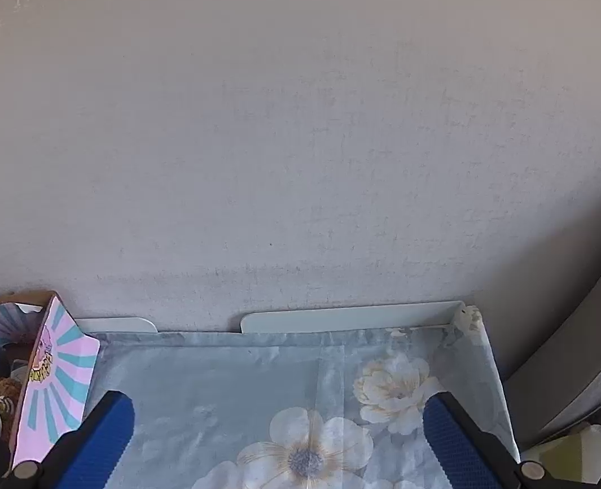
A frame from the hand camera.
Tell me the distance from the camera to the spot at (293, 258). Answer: ~34.7 cm
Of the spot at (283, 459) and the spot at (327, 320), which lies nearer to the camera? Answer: the spot at (283, 459)
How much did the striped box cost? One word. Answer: Unknown
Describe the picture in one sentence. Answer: A surface with a grey-blue floral cover stands against a plain pale wall, with a pink and teal striped box at the left and gripper fingers at the lower edges.
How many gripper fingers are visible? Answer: Two gripper fingers
